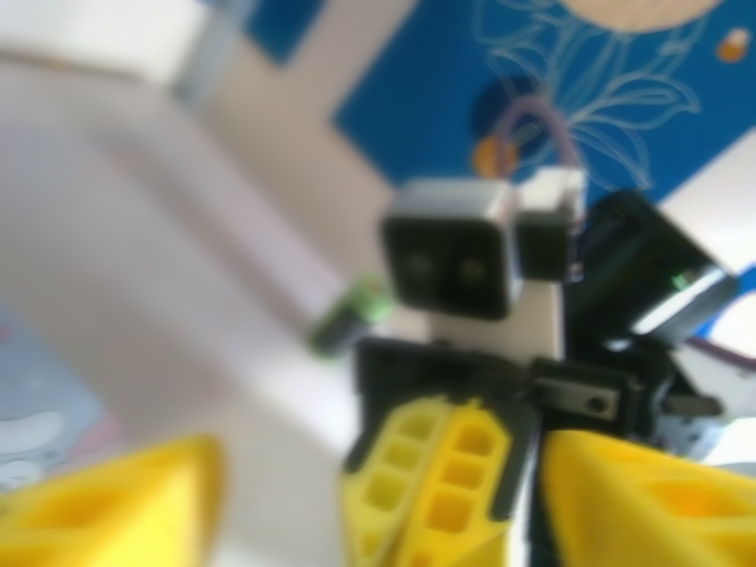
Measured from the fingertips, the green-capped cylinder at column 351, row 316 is 40 cm away.
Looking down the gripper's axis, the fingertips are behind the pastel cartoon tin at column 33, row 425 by 11 cm.
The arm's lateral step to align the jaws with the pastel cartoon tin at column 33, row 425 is 18 cm to the left.
